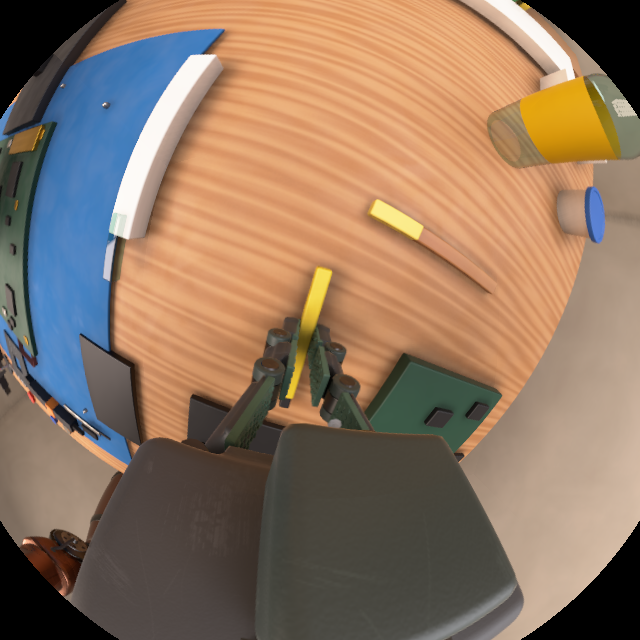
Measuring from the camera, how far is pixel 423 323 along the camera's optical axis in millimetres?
201

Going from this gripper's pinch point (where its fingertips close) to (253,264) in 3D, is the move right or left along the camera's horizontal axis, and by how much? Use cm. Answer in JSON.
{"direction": "left", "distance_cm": 4.1}

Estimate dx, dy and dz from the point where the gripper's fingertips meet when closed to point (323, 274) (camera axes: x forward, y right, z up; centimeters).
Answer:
(-1.0, 1.5, 5.1)

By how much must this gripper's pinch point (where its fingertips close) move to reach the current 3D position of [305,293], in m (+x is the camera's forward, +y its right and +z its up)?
(0.014, 0.000, 0.040)

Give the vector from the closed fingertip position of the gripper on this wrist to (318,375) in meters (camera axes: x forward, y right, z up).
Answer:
(-0.045, 0.011, -0.013)

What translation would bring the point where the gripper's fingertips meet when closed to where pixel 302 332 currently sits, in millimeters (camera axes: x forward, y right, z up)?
(5, -1, 9)

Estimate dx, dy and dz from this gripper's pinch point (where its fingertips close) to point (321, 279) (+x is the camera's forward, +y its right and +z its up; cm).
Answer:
(-0.8, 1.3, 4.8)

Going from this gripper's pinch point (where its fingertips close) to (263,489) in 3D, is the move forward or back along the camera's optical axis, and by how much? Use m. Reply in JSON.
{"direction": "back", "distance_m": 0.135}

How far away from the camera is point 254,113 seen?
126mm

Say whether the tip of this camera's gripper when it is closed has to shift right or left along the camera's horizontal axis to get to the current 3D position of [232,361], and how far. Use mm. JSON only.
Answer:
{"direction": "left", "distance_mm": 71}

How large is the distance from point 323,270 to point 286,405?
129mm

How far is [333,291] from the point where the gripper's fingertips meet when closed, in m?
0.05

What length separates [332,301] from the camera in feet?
0.62

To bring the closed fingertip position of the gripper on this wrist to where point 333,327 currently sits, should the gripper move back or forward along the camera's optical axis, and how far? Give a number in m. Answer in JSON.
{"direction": "forward", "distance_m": 0.026}

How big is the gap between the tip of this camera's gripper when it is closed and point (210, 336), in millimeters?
91

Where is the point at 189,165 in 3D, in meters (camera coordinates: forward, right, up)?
(0.138, -0.109, 0.130)

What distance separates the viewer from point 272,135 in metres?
0.14

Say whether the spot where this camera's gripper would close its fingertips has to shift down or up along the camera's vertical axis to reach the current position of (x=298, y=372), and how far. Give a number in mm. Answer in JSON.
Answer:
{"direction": "down", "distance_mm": 26}
